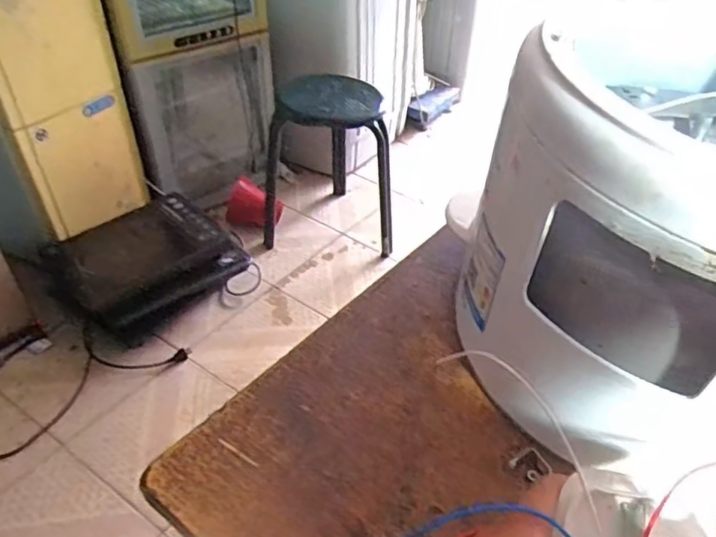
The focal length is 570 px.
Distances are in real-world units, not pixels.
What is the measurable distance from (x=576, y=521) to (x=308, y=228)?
56.90 inches

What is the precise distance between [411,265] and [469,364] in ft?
0.346

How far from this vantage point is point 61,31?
3.635ft

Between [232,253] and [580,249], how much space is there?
113.7 centimetres

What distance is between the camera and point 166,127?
1.449 m

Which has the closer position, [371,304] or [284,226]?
[371,304]

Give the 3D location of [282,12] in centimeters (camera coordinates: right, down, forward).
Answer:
(-19.5, -67.2, 153.3)

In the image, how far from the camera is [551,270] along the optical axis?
287 mm

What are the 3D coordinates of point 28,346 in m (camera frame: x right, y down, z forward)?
(-0.644, 0.153, 1.210)

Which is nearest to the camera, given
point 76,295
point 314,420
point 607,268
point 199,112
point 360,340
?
point 607,268

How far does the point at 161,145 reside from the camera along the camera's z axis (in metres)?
1.465

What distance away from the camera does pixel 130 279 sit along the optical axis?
123.2 cm

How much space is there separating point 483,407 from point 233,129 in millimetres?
1388

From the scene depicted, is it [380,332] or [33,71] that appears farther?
[33,71]

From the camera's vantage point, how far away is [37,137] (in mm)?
1116

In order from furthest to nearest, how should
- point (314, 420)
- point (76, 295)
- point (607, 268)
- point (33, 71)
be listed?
point (76, 295), point (33, 71), point (314, 420), point (607, 268)

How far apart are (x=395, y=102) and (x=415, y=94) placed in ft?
0.482

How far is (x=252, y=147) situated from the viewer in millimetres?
1685

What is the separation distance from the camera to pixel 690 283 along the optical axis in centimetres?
24.6

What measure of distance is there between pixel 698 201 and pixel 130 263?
119.0cm

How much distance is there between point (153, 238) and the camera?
1.255 meters

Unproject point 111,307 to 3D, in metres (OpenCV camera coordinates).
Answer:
(-0.491, 0.079, 1.218)

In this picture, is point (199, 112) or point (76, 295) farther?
point (199, 112)
